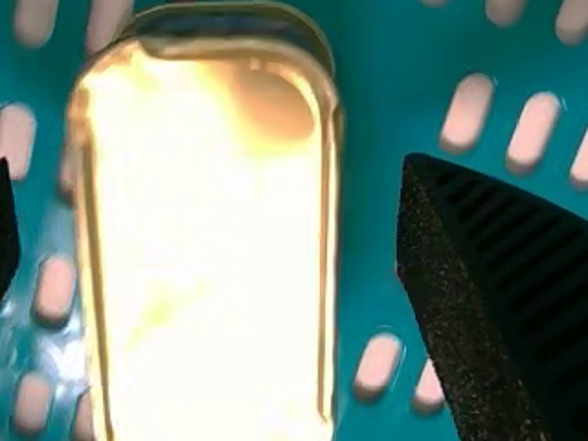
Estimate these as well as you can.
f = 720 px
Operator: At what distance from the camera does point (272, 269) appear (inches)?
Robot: About 5.6 in from the camera.
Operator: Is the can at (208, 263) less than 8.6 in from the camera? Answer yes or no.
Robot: Yes
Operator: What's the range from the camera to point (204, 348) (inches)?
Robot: The depth is 5.8 in.
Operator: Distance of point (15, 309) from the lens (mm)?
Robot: That's 194 mm.
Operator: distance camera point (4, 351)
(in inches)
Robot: Approximately 7.8 in.
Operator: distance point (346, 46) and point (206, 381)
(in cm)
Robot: About 8.5 cm.
